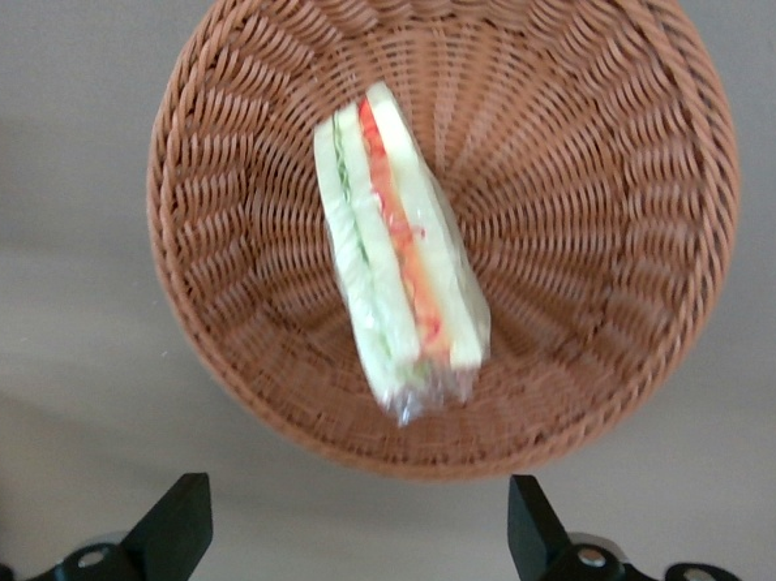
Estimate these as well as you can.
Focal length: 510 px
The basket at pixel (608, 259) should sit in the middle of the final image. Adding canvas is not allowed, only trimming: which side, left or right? left
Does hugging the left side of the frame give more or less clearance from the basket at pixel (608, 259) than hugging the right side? more
